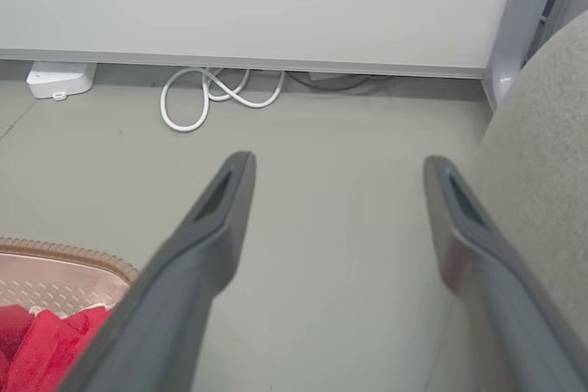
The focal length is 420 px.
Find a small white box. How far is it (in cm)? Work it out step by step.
Position in the image: (60, 79)
Endpoints: (26, 80), (92, 82)
Apparent span = √((92 − 26)² + (82 − 80)²) = 66 px
Real span ≈ 10.2 cm
Distance from the camera = focal length × real span ÷ apparent span = 420 × 10.2 ÷ 66 = 64.9 cm
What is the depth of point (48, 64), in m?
0.712
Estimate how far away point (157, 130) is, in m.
0.648
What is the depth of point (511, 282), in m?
0.070
